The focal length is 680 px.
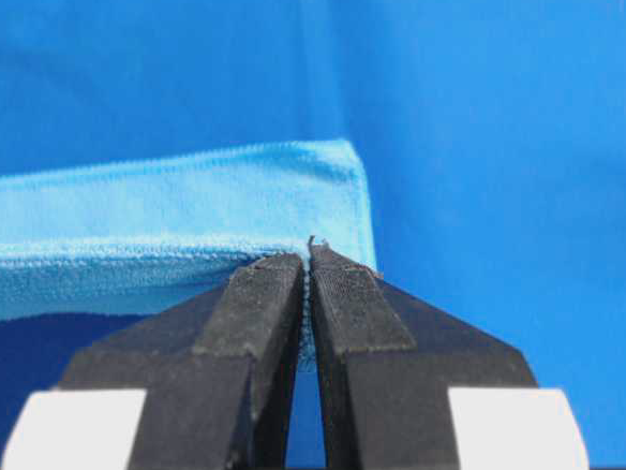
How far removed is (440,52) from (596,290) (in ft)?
0.341

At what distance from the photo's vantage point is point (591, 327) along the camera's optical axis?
9.05 inches

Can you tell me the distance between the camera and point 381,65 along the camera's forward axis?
10.15 inches

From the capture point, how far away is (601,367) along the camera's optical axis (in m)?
0.226

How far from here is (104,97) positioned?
25.4 centimetres

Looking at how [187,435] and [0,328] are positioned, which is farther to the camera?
[0,328]

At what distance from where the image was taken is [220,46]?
26.0 centimetres

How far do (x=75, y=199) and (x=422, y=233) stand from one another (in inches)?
4.79

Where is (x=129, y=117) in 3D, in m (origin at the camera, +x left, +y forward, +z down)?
(0.068, 0.252, -0.043)

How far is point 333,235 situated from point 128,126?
88 millimetres

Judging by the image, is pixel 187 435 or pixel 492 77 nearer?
pixel 187 435

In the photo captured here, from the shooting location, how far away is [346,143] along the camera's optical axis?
246mm

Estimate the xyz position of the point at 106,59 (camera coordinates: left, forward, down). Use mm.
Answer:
(79, 259, -67)

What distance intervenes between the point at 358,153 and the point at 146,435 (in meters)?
0.191

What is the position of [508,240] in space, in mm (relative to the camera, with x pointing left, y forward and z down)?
(-68, 238, 2)

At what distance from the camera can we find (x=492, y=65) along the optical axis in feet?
0.847

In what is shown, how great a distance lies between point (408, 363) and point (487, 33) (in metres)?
0.213

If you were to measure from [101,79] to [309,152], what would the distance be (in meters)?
0.086

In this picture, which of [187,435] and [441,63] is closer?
[187,435]

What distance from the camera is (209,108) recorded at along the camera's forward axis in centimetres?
25.3

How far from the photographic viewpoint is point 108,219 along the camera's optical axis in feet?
0.764
